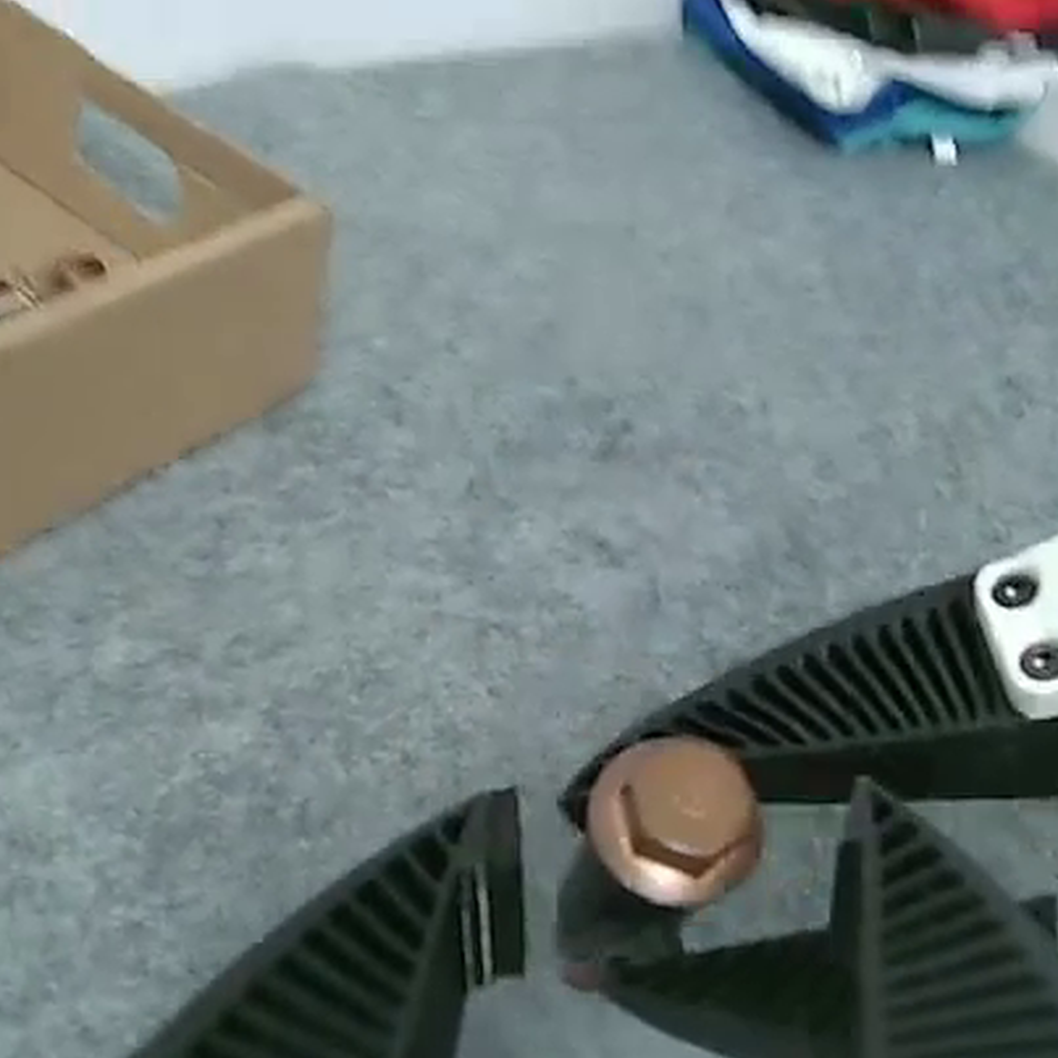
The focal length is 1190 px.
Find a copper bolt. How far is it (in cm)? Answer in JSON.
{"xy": [670, 809], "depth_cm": 12.2}
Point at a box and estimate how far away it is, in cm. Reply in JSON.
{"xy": [122, 366], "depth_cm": 27.3}
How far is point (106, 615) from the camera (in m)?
0.26
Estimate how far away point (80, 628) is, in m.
0.26
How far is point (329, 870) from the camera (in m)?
0.25
